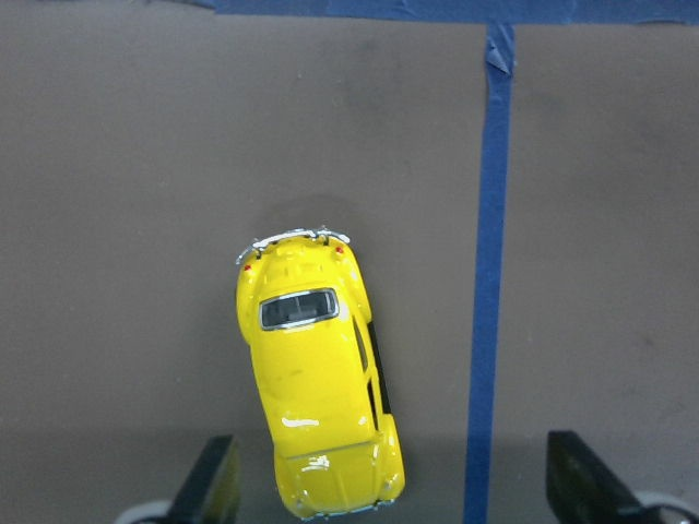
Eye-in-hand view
the yellow beetle car L/R of the gripper: left
fingers to the yellow beetle car forward along the gripper's axis: 0.010 m
gripper line to the yellow beetle car, vertical (wrist cam): up by 0.045 m
